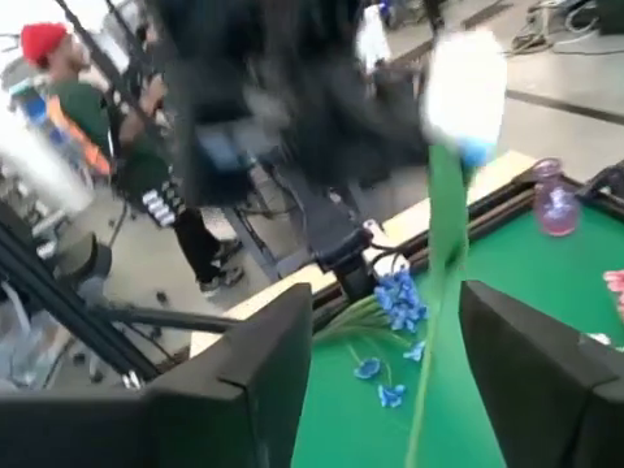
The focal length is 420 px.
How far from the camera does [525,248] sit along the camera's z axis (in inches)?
23.55

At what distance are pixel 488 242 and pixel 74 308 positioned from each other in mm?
610

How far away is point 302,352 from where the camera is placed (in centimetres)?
9.5

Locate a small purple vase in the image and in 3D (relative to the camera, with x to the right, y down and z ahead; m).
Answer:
(554,202), at (0.333, -0.044, 0.556)

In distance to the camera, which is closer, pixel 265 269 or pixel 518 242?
pixel 518 242

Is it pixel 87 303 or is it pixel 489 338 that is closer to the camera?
pixel 489 338

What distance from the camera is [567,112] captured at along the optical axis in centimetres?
233.8

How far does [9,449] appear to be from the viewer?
1.43 inches

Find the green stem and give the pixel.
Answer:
[436, 299]

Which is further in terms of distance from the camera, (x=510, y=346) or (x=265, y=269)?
(x=265, y=269)

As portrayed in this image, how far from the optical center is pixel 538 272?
55.6 cm

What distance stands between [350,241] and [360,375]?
189 millimetres

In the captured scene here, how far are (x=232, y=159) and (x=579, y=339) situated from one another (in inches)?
6.88

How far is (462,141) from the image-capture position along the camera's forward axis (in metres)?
0.176

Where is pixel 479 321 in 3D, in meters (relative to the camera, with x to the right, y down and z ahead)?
(0.037, 0.020, 0.092)

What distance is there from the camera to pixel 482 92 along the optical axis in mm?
173

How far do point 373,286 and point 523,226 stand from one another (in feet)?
0.823

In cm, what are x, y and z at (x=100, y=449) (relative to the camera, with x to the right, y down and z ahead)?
(-1.8, 1.8, 3.6)

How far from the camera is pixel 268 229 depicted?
249.5 centimetres
